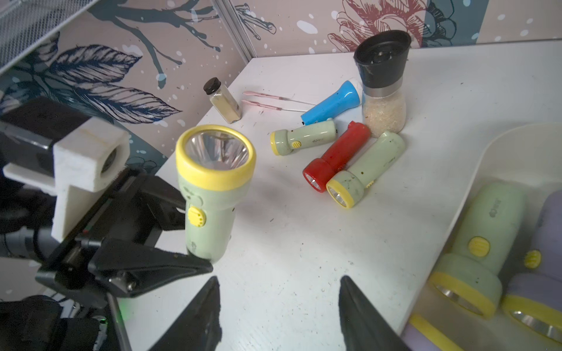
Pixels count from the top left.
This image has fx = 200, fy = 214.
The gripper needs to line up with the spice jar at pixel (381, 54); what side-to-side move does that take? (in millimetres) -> 126 to the right
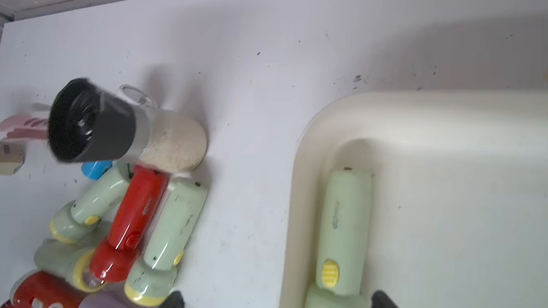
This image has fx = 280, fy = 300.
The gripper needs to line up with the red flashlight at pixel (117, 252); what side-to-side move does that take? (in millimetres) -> 179 to the left
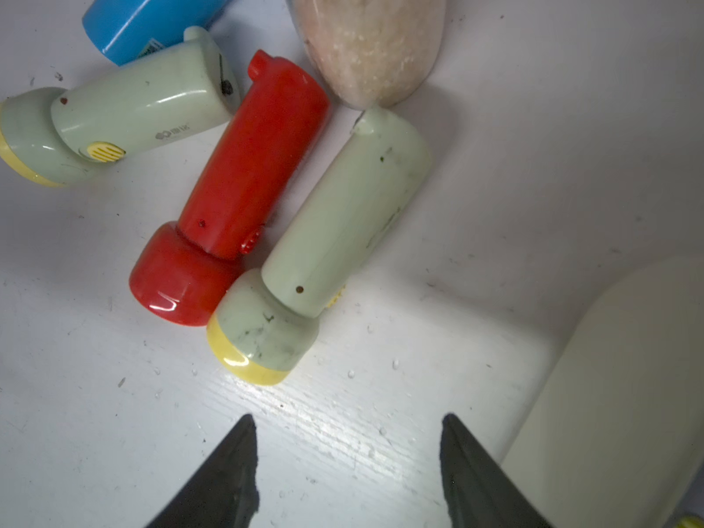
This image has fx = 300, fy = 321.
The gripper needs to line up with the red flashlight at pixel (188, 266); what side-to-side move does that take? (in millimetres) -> 74 to the left
